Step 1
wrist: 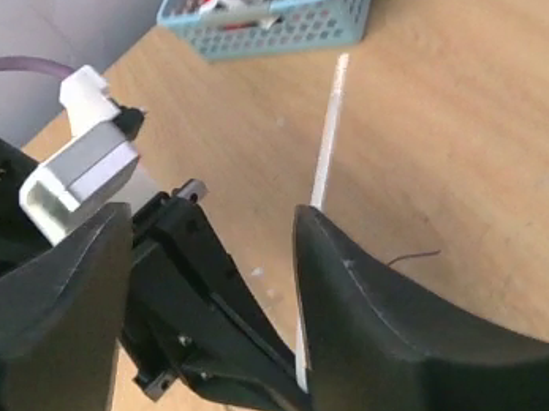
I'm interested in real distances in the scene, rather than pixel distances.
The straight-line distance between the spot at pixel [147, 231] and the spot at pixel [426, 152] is 29 centimetres.
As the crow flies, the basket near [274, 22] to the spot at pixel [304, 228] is 50 centimetres.
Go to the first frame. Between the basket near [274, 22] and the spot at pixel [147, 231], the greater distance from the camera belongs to the basket near [274, 22].
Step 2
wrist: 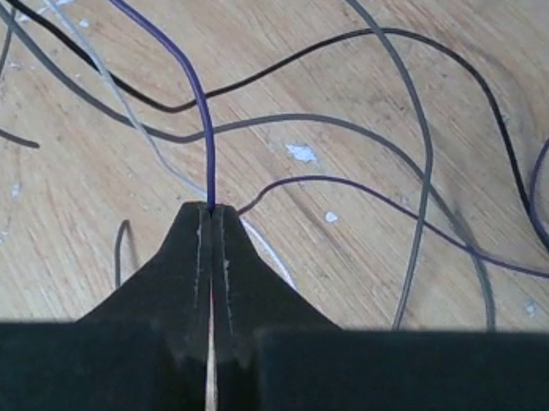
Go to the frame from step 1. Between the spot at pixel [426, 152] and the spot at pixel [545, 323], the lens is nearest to the spot at pixel [545, 323].
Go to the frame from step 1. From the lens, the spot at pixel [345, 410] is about 9 centimetres away.
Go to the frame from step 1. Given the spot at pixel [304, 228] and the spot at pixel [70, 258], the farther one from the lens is the spot at pixel [304, 228].
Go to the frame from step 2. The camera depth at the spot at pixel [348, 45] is 32 centimetres.
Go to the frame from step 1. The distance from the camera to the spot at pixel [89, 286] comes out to 11 centimetres.
